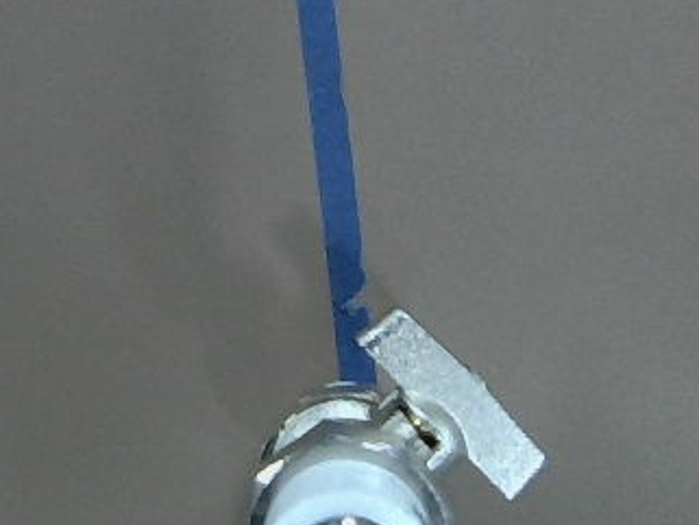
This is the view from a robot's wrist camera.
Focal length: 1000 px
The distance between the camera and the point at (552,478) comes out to 28 cm.
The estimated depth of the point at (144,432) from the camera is 28 cm.
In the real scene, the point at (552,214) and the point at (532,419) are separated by 6 cm, point to point.
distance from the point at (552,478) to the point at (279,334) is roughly 8 cm
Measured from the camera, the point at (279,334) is 28 cm away.
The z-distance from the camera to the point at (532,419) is 28 cm.
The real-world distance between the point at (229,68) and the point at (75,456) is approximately 12 cm.
